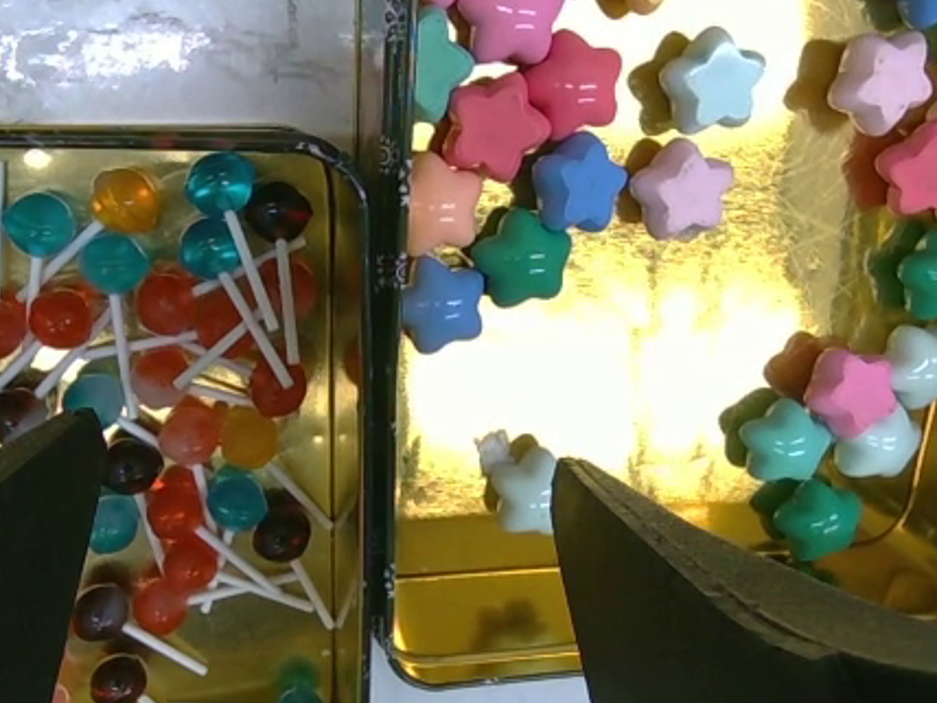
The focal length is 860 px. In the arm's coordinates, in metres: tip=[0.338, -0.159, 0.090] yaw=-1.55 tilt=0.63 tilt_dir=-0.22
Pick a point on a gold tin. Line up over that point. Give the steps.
Gold tin: at (618, 373)
Where the gripper would land: (285, 390)
Offset right in the picture ~ 0.090 m
Offset up in the picture ~ -0.003 m
Picture right, in the arm's axes = (cos(yaw), sin(yaw)) = (cos(-1.55), sin(-1.55)) = (0.021, -1.000)
Picture up, in the arm's axes = (-sin(yaw), cos(yaw)) = (1.000, 0.021)
Move = offset right * picture right + offset up * picture up = 0.090 * (0.021, -1.000) + (-0.003) * (1.000, 0.021) = (-0.001, -0.090) m
Goal = tip + move = (0.338, -0.159) + (-0.001, -0.090) = (0.337, -0.249) m
Length of the move = sqrt((-0.001)**2 + (-0.090)**2) = 0.090 m
Lined up to begin with (within 0.02 m)? 0.090 >= 0.02, so no
